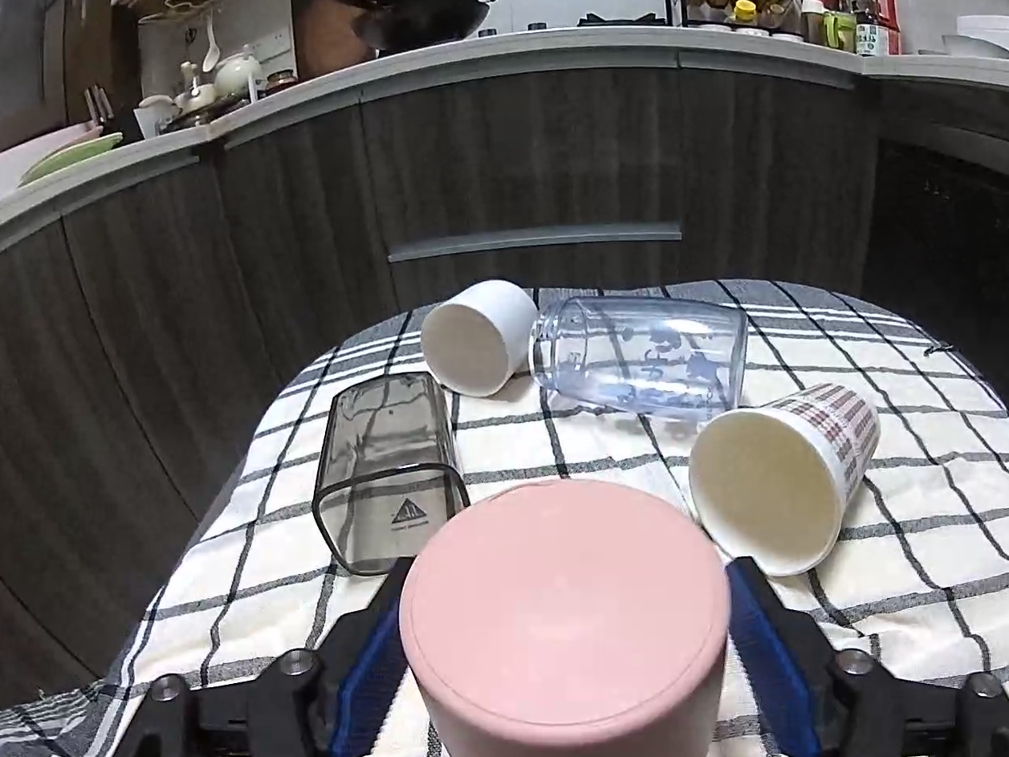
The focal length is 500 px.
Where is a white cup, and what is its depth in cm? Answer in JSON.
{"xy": [474, 347], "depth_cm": 31.1}
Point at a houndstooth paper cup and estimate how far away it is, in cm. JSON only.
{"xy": [782, 478], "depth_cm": 18.1}
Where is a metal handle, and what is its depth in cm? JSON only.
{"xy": [535, 242], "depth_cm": 91.1}
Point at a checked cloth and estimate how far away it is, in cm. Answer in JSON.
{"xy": [942, 535], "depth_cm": 20.2}
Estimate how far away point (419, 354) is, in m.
0.393
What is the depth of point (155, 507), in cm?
65.9
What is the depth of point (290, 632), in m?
0.184
